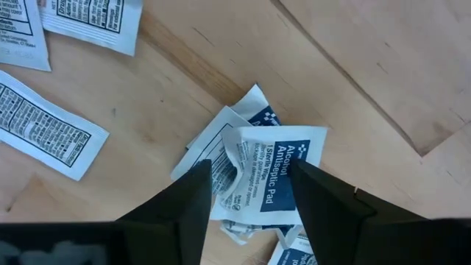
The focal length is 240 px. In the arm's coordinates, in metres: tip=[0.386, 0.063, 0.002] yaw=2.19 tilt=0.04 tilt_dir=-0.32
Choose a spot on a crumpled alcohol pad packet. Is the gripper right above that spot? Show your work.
Crumpled alcohol pad packet: at (250, 159)
Where the gripper would land: (257, 173)
Offset right in the picture ~ -0.003 m
Offset up in the picture ~ 0.010 m
Picture right, in the arm's axes = (cos(yaw), sin(yaw)) = (cos(2.19), sin(2.19)) = (-0.580, 0.814)
Picture up, in the arm's axes = (-sin(yaw), cos(yaw)) = (-0.814, -0.580)
Move = offset right * picture right + offset up * picture up = -0.003 * (-0.580, 0.814) + 0.010 * (-0.814, -0.580) = (-0.006, -0.008) m
Goal = tip + move = (0.386, 0.063) + (-0.006, -0.008) = (0.380, 0.055) m
Length of the move = sqrt((-0.006)**2 + (-0.008)**2) = 0.010 m
Lined up (within 0.02 m)? 0.010 < 0.02, so yes
